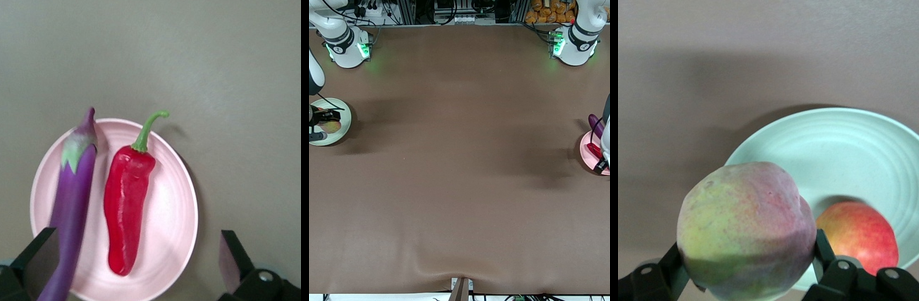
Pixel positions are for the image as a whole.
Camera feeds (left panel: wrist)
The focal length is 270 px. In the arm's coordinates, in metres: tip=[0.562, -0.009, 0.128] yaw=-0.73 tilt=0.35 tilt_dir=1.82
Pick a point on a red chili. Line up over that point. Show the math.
Red chili: pixel (126, 210)
Spot straight below the gripper: (181, 213)
Offset right in the image ≈ -0.050 m
Offset up in the image ≈ 0.006 m
Image right, in the arm's axes = (cos(yaw), sin(yaw)) = (cos(-0.73), sin(-0.73)) = (0.745, -0.667)
Image up, in the arm's axes = (-sin(yaw), cos(yaw)) = (0.667, 0.745)
Move = offset right · image right + offset up · image up = -0.050 · (0.745, -0.667) + 0.006 · (0.667, 0.745) = (-0.033, 0.038) m
Target = tip + move = (0.562, -0.009) + (-0.033, 0.038) = (0.529, 0.029) m
Length of the move = √((-0.033)² + 0.038²) = 0.050 m
Lined up already (within 0.02 m)? 0.050 ≥ 0.02, so no
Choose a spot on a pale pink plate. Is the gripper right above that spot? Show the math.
Pale pink plate: pixel (172, 210)
Spot straight below the gripper: (181, 213)
Offset right in the image ≈ -0.010 m
Offset up in the image ≈ 0.003 m
Image right, in the arm's axes = (cos(yaw), sin(yaw)) = (cos(-0.73), sin(-0.73)) = (0.745, -0.667)
Image up, in the arm's axes = (-sin(yaw), cos(yaw)) = (0.667, 0.745)
Move = offset right · image right + offset up · image up = -0.010 · (0.745, -0.667) + 0.003 · (0.667, 0.745) = (-0.005, 0.009) m
Target = tip + move = (0.562, -0.009) + (-0.005, 0.009) = (0.557, 0.000) m
Length of the move = √((-0.005)² + 0.009²) = 0.010 m
Lined up (within 0.02 m)? 0.010 < 0.02, so yes
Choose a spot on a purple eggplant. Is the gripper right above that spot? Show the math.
Purple eggplant: pixel (73, 196)
Spot straight below the gripper: (181, 213)
Offset right in the image ≈ -0.102 m
Offset up in the image ≈ 0.020 m
Image right, in the arm's axes = (cos(yaw), sin(yaw)) = (cos(-0.73), sin(-0.73)) = (0.745, -0.667)
Image up, in the arm's axes = (-sin(yaw), cos(yaw)) = (0.667, 0.745)
Move = offset right · image right + offset up · image up = -0.102 · (0.745, -0.667) + 0.020 · (0.667, 0.745) = (-0.063, 0.083) m
Target = tip + move = (0.562, -0.009) + (-0.063, 0.083) = (0.499, 0.074) m
Length of the move = √((-0.063)² + 0.083²) = 0.104 m
Lined up (within 0.02 m)? 0.104 ≥ 0.02, so no
